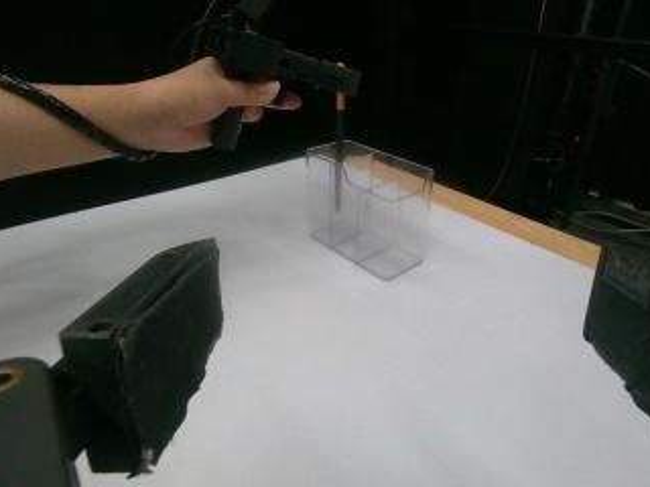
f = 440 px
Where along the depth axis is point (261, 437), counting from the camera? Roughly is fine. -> around 28 centimeters
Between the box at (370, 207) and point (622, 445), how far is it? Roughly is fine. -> around 26 centimeters
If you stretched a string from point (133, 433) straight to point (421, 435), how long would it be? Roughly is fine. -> around 25 centimeters
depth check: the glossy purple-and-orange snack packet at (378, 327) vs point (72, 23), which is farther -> no glossy purple-and-orange snack packet in this image
